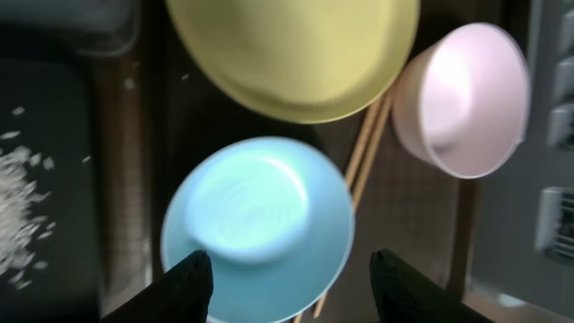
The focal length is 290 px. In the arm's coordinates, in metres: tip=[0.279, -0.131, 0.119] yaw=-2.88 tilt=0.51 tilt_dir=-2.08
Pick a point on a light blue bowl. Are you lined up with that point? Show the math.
Light blue bowl: at (260, 210)
Where the gripper would land: (225, 191)
Gap right in the picture ≈ 0.027 m
Gap up in the picture ≈ -0.016 m
Picture right, in the arm's axes = (cos(yaw), sin(yaw)) = (cos(-2.88), sin(-2.88)) = (-0.966, -0.259)
Picture up, in the arm's axes = (-sin(yaw), cos(yaw)) = (0.259, -0.966)
Move = gap right · picture right + gap up · picture up = 0.027 · (-0.966, -0.259) + (-0.016) · (0.259, -0.966) = (-0.030, 0.008) m
New position = tip + move = (0.279, -0.131) + (-0.030, 0.008) = (0.249, -0.123) m
Distance to move = √((-0.030)² + 0.008²) = 0.031 m
Lined up (within 0.02 m)? 0.031 ≥ 0.02, so no
